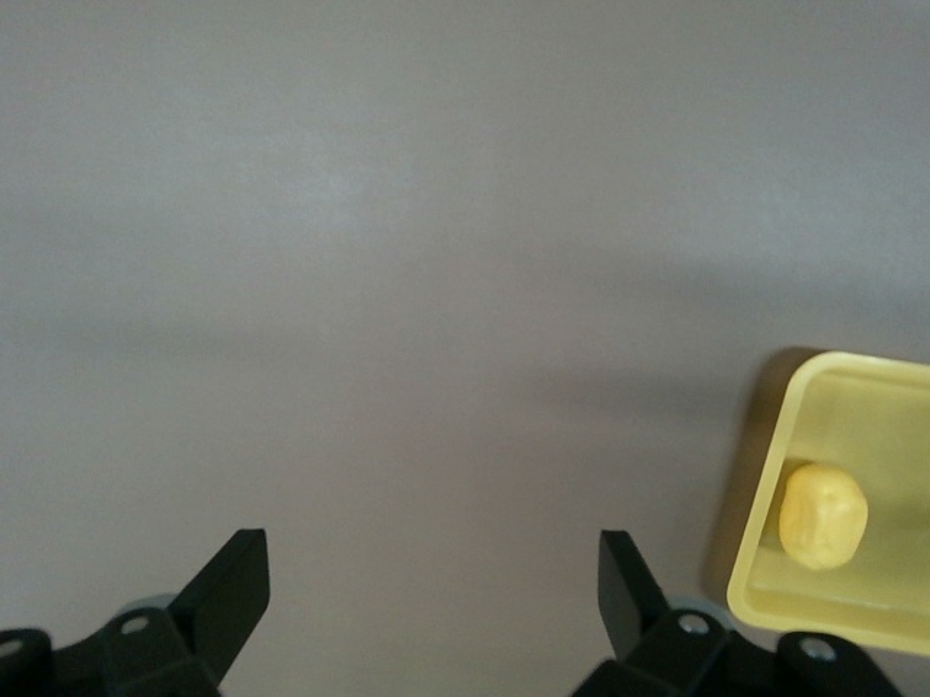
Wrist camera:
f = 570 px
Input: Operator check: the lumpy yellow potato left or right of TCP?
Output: Right
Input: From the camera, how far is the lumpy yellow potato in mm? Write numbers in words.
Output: Four hundred fifty-eight millimetres
